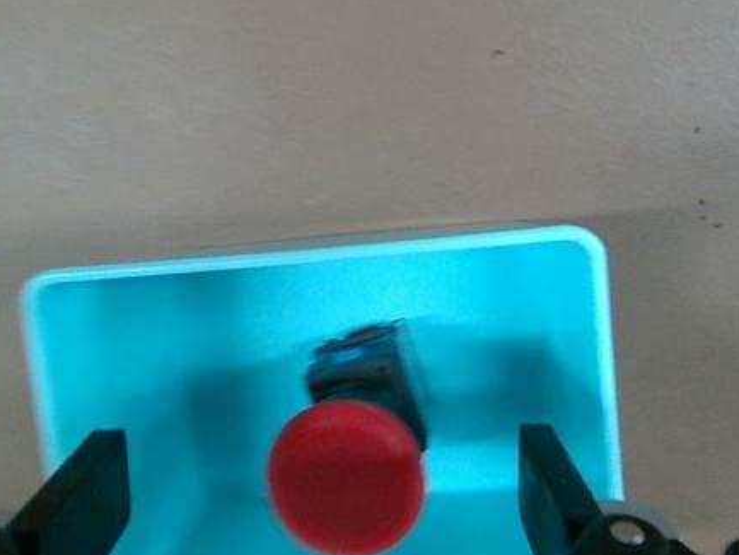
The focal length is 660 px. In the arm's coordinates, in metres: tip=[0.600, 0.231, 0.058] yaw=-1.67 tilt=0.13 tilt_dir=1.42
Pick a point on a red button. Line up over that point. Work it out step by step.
Red button: pixel (345, 477)
Where the gripper would land: (327, 442)
Error right in the picture: about 0.006 m
Error up in the picture: about -0.002 m
Picture right, in the arm's axes = (cos(yaw), sin(yaw)) = (cos(-1.67), sin(-1.67)) = (-0.099, -0.995)
Picture up, in the arm's axes = (-sin(yaw), cos(yaw)) = (0.995, -0.099)
Move = error right * picture right + error up * picture up = 0.006 * (-0.099, -0.995) + (-0.002) * (0.995, -0.099) = (-0.003, -0.006) m
Target = tip + move = (0.600, 0.231) + (-0.003, -0.006) = (0.597, 0.225) m
Length of the move = sqrt((-0.003)^2 + (-0.006)^2) = 0.007 m
Already lined up (within 0.02 m)? 0.007 < 0.02, so yes
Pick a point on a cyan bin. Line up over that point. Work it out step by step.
Cyan bin: pixel (577, 287)
Where the gripper would land: (327, 442)
Error right in the picture: about 0.063 m
Error up in the picture: about 0.035 m
Picture right, in the arm's axes = (cos(yaw), sin(yaw)) = (cos(-1.67), sin(-1.67)) = (-0.099, -0.995)
Picture up, in the arm's axes = (-sin(yaw), cos(yaw)) = (0.995, -0.099)
Move = error right * picture right + error up * picture up = 0.063 * (-0.099, -0.995) + 0.035 * (0.995, -0.099) = (0.029, -0.066) m
Target = tip + move = (0.600, 0.231) + (0.029, -0.066) = (0.629, 0.165) m
Length of the move = sqrt(0.029^2 + (-0.066)^2) = 0.072 m
Already lined up (within 0.02 m)? 0.072 >= 0.02, so no
